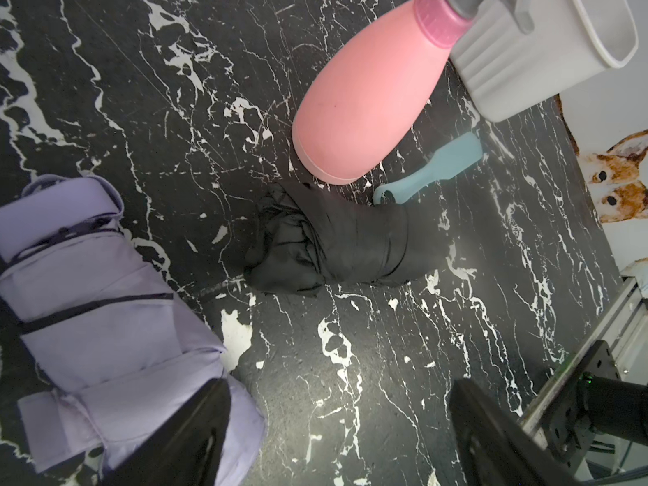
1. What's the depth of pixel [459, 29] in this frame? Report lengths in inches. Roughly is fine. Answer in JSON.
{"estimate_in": 5}
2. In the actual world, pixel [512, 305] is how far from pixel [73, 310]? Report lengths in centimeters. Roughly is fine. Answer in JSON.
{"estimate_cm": 41}
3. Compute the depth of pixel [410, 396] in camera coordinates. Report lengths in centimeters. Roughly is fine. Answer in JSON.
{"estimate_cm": 25}
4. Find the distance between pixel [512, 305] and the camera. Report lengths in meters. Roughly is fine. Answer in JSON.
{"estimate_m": 0.33}
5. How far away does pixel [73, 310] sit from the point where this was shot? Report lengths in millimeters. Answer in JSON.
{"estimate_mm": 138}
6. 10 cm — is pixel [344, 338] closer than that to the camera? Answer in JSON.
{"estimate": false}
